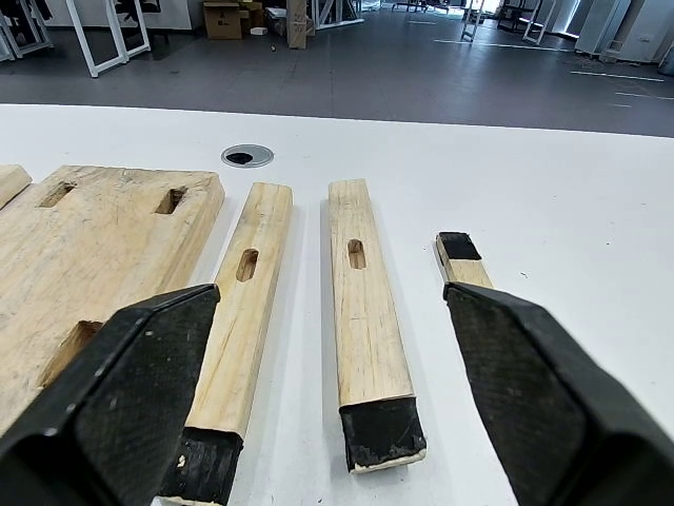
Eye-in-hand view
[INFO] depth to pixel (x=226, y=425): 0.139 metres
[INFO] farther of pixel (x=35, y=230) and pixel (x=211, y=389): pixel (x=35, y=230)
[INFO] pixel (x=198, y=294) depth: 0.090 metres
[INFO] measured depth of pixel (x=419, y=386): 0.181 metres
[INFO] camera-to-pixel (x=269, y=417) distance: 0.164 metres
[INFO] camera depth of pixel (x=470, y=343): 0.086 metres
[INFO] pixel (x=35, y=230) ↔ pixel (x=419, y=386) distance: 0.272 metres
